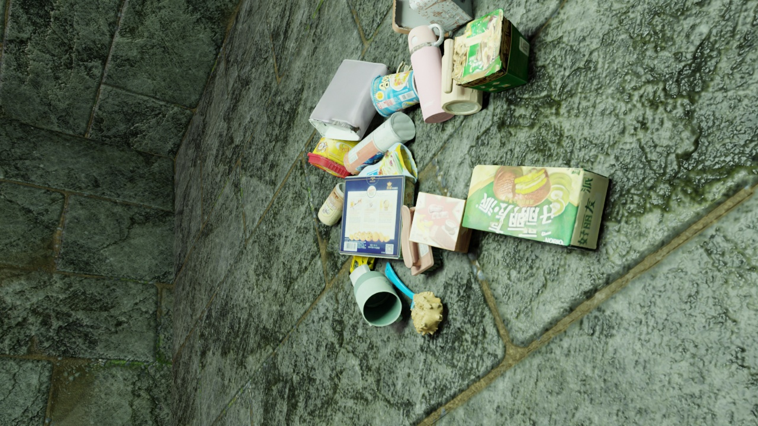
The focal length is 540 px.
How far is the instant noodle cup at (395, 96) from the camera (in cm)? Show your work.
Edge pixels: (371, 98), (416, 89)
Actual span across the line of sight ≈ 10.4 cm
Span in the image = √((416 − 371)² + (98 − 89)²) = 46 px
Depth = focal length × actual span / span in the image = 540 × 10.4 / 46 = 122.1 cm
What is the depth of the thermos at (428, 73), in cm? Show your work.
Edge pixels: (424, 25), (435, 122)
Actual span across the line of sight ≈ 20.5 cm
Span in the image = √((435 − 424)² + (122 − 25)²) = 98 px
Depth = focal length × actual span / span in the image = 540 × 20.5 / 98 = 113.0 cm
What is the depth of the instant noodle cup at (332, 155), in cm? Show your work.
Edge pixels: (308, 161), (347, 170)
Actual span across the line of sight ≈ 10.8 cm
Span in the image = √((347 − 308)² + (170 − 161)²) = 40 px
Depth = focal length × actual span / span in the image = 540 × 10.8 / 40 = 145.8 cm
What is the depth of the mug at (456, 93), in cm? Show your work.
Edge pixels: (453, 39), (453, 114)
Actual span across the line of sight ≈ 14.5 cm
Span in the image = 114 − 39 = 75 px
Depth = focal length × actual span / span in the image = 540 × 14.5 / 75 = 104.4 cm
